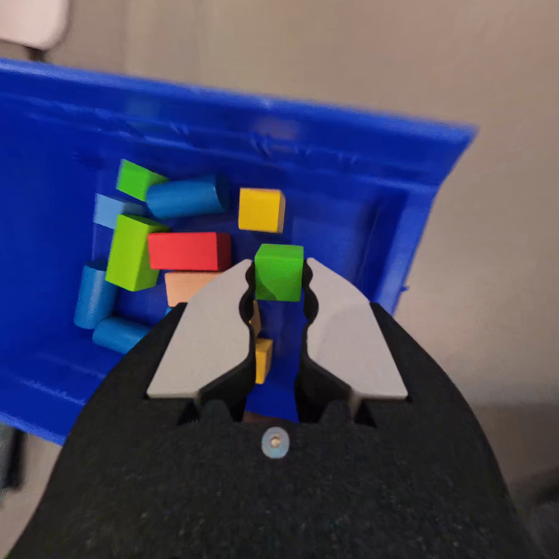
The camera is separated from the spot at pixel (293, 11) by 18 cm.
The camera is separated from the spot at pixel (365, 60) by 17 cm.
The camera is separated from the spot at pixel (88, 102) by 13 cm.
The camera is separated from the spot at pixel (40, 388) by 18 cm.
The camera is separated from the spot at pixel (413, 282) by 20 cm.
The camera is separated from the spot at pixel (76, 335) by 24 cm.
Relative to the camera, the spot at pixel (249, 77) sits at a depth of 19 cm.
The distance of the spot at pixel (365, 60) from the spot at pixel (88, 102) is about 19 cm.
